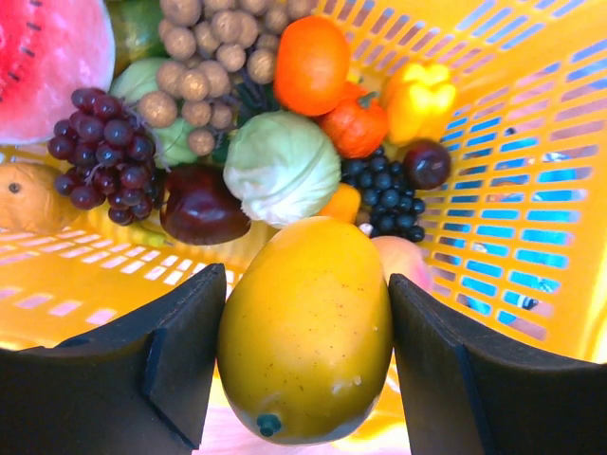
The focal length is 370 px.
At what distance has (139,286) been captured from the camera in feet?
0.86

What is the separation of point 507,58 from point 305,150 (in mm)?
205

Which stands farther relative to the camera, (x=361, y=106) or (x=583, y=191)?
(x=361, y=106)

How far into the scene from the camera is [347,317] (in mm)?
108

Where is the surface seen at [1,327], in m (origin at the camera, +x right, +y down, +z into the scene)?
(-0.138, 0.043, 0.164)

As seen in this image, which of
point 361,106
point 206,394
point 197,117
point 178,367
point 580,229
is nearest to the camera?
point 178,367

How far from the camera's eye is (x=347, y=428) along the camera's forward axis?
0.347ft

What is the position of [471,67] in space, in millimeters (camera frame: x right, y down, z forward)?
(160, -160, 361)

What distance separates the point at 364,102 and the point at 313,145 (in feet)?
0.31

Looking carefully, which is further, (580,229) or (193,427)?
(580,229)

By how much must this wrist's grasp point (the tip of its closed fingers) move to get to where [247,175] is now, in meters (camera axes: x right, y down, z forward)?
(-0.048, -0.061, 0.140)

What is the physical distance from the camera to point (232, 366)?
0.360 feet

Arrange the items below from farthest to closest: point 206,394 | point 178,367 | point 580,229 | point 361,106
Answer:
point 361,106 > point 580,229 > point 206,394 > point 178,367

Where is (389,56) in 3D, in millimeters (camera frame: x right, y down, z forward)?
(81, -177, 374)

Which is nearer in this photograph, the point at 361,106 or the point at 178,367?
the point at 178,367

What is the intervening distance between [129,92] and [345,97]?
0.611 ft

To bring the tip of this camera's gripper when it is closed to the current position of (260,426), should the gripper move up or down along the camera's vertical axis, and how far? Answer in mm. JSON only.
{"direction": "down", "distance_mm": 35}

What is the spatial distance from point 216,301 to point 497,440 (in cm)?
9.3

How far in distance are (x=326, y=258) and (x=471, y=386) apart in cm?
6.0

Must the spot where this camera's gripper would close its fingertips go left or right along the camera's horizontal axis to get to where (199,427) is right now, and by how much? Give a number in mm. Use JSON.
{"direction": "left", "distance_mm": 33}

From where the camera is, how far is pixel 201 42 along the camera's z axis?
277mm

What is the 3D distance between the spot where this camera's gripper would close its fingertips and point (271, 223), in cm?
16.9

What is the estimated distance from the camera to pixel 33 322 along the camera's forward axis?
0.574ft

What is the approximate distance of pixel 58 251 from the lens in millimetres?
278

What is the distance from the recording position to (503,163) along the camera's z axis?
318 mm

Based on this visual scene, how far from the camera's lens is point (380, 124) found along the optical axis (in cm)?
36.1

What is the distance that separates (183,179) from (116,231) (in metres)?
0.09
